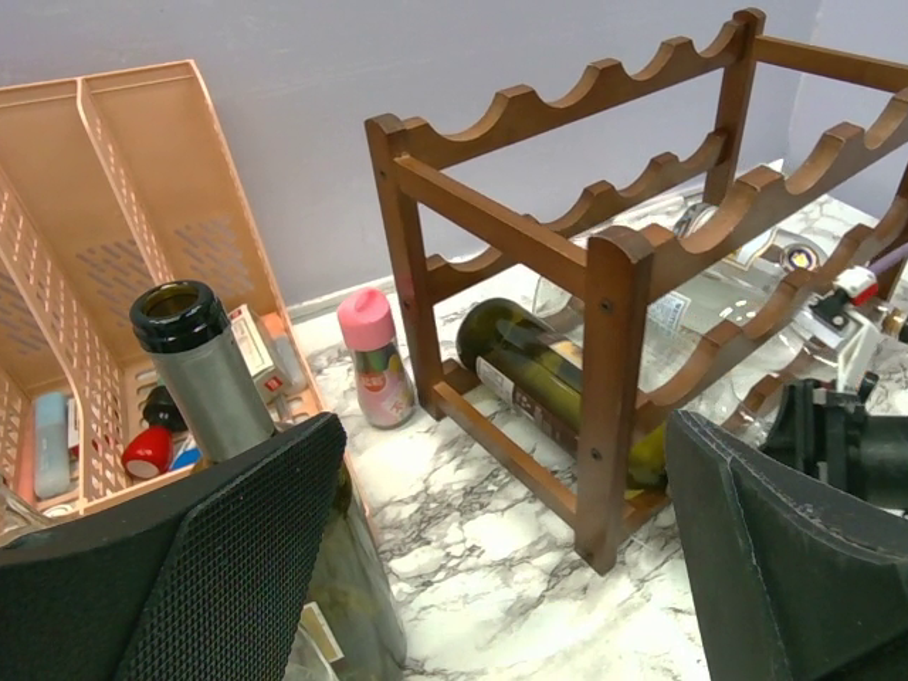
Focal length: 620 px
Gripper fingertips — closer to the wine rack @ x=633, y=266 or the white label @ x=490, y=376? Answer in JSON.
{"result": "wine rack"}
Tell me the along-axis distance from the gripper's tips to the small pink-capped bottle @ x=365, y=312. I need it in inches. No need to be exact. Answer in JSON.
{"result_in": 10}
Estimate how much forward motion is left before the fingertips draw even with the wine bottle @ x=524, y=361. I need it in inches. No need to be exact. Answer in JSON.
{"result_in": 9}
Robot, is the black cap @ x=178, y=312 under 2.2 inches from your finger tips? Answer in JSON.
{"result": false}
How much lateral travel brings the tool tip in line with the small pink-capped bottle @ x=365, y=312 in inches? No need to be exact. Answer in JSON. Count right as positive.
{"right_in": -5}
